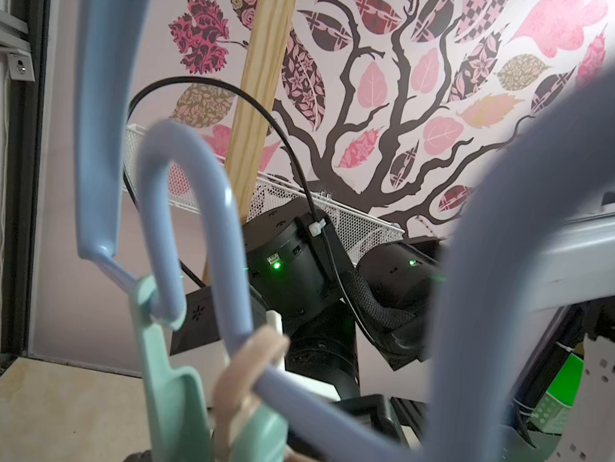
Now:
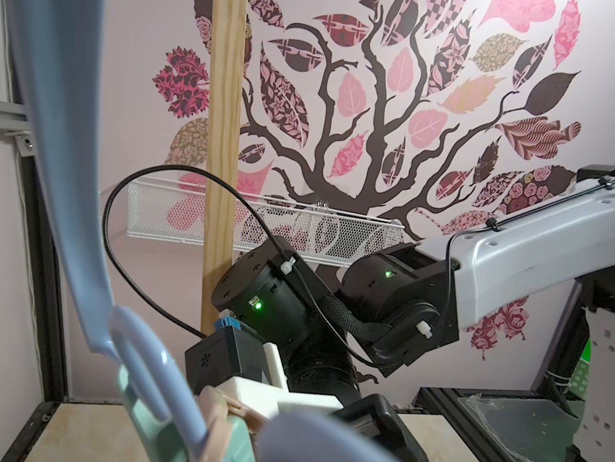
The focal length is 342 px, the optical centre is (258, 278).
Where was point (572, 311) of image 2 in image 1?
[547, 343]
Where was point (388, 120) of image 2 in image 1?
[404, 120]
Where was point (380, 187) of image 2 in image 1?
[386, 188]
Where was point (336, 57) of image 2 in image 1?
[364, 43]
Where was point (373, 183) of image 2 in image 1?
[380, 182]
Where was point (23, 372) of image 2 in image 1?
out of view
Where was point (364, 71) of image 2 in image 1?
[389, 64]
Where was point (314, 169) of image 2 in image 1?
[323, 156]
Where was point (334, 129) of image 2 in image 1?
[350, 118]
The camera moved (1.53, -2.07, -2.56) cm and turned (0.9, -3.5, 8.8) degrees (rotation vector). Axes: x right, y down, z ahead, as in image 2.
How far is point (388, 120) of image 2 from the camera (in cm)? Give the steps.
Match in image 1: (404, 120)
Lens distortion: small, but non-square pixels can throw off triangulation
Depth by eye ≈ 56.3 cm
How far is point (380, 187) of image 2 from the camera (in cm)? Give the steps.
Match in image 1: (386, 188)
Lens distortion: small, but non-square pixels can throw off triangulation
Depth by eye ≈ 60.0 cm
